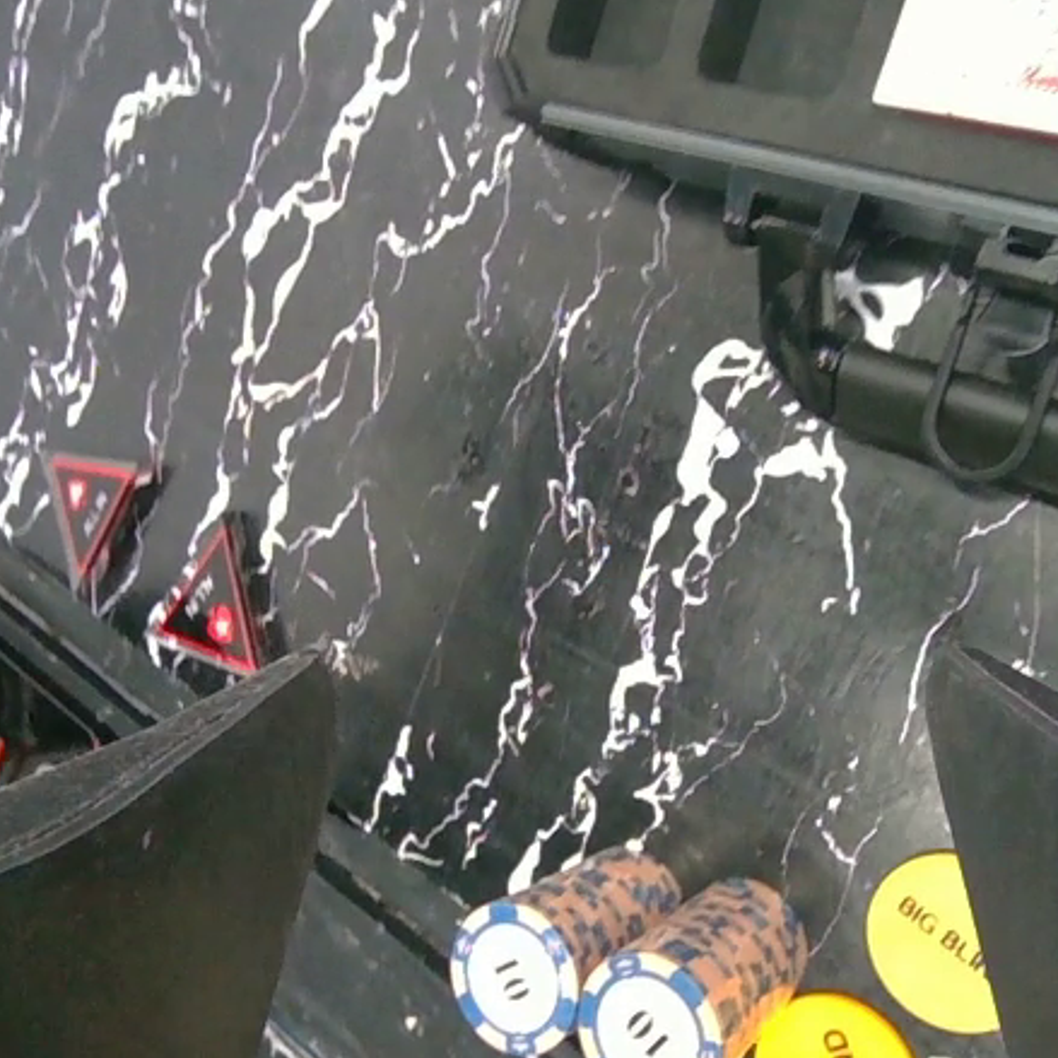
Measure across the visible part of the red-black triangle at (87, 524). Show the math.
Real size ~ 5.6 cm
Edges: (79, 585), (97, 461)
Apparent size = sqrt((97 - 79)**2 + (585 - 461)**2) = 125 px
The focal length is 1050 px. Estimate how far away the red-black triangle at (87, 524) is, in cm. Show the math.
Depth = focal length * real size / apparent size = 1050 * 5.6 / 125 = 47.0 cm
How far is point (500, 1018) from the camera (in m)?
0.28
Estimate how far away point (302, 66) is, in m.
0.41
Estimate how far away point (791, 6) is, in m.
0.28
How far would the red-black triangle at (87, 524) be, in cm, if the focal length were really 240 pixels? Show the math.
Depth = focal length * real size / apparent size = 240 * 5.6 / 125 = 10.8 cm
